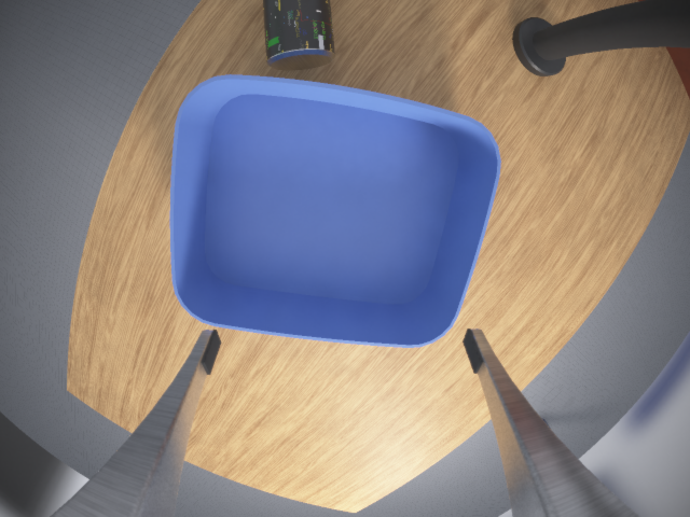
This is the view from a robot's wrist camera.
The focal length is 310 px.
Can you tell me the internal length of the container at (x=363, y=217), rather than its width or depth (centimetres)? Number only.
31.3
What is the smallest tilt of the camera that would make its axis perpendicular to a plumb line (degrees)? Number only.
68
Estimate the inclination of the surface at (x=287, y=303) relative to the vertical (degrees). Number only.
0
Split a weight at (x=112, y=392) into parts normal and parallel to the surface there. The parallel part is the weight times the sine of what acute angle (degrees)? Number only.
0
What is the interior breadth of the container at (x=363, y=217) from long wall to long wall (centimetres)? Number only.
25.2
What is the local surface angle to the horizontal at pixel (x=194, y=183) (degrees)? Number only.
90
